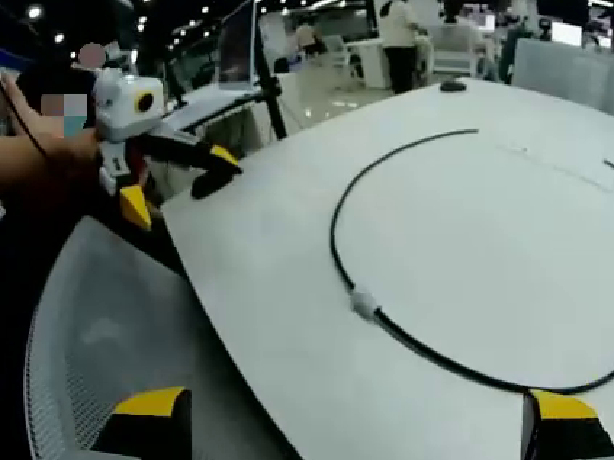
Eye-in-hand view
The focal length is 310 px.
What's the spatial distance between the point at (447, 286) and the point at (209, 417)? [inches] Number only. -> 10.7
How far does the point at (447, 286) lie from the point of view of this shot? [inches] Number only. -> 11.4
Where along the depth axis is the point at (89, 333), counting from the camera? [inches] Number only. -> 9.5
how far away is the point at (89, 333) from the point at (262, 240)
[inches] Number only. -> 10.7
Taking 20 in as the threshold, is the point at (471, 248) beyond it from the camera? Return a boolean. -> False
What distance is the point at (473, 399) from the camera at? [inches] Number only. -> 7.5
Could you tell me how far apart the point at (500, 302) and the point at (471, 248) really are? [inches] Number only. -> 3.3
